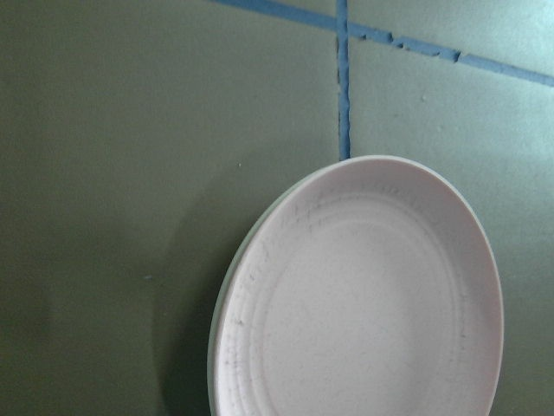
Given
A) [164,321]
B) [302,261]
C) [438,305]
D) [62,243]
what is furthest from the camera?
[438,305]

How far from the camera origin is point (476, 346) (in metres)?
0.302

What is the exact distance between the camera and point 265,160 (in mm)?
257

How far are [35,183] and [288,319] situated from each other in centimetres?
15.5

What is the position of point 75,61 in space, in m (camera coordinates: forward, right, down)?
(0.208, -0.104, -0.077)

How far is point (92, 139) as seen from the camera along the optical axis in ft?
0.690

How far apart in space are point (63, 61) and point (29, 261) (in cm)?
10.2

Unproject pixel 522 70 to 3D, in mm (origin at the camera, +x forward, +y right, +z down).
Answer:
(391, 239, -136)

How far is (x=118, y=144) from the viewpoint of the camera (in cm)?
21.6

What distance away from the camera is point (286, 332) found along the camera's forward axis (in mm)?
241

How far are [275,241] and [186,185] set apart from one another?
0.200ft

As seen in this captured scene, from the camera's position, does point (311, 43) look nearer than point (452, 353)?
Yes

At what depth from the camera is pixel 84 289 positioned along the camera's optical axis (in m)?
0.206

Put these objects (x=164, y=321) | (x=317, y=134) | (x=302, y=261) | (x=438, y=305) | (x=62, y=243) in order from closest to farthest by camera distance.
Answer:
(x=62, y=243)
(x=164, y=321)
(x=302, y=261)
(x=317, y=134)
(x=438, y=305)

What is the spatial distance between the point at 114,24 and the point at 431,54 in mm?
246

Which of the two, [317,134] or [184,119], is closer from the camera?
[184,119]

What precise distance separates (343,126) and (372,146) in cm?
2.9

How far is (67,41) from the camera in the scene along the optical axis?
20.6 centimetres

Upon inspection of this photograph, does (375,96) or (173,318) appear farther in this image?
(375,96)

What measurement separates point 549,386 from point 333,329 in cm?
28.6

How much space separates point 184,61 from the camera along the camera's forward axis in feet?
0.770

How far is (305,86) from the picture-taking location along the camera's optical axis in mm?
273

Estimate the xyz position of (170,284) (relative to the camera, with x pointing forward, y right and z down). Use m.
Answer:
(0.226, -0.060, 0.042)
